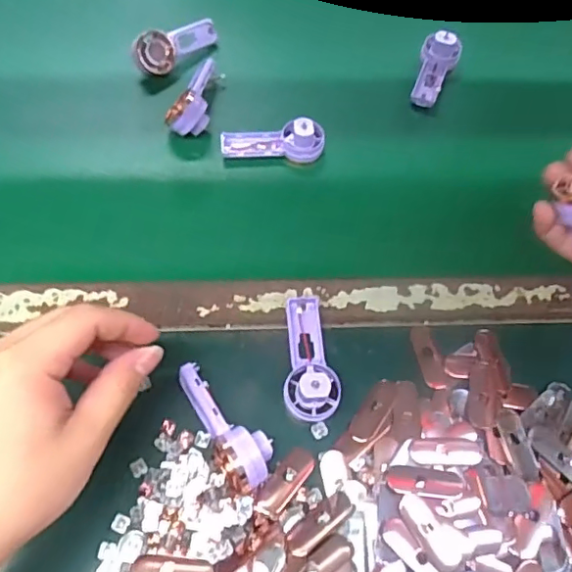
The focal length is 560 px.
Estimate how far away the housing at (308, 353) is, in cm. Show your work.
Edges: (312, 295), (311, 422)
Actual size ≈ 9.3 cm
Size in pixels = √((312 − 311)² + (422 − 295)²) = 127 px
Depth = focal length × actual size / size in pixels = 560 × 9.3 / 127 = 41.0 cm
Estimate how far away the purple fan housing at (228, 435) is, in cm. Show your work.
Edges: (180, 366), (268, 474)
Actual size ≈ 9.4 cm
Size in pixels = √((268 − 180)² + (474 − 366)²) = 139 px
Depth = focal length × actual size / size in pixels = 560 × 9.4 / 139 = 37.9 cm
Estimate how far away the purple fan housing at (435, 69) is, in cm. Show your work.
Edges: (448, 31), (419, 108)
Actual size ≈ 8.2 cm
Size in pixels = √((448 − 419)² + (108 − 31)²) = 82 px
Depth = focal length × actual size / size in pixels = 560 × 8.2 / 82 = 56.0 cm
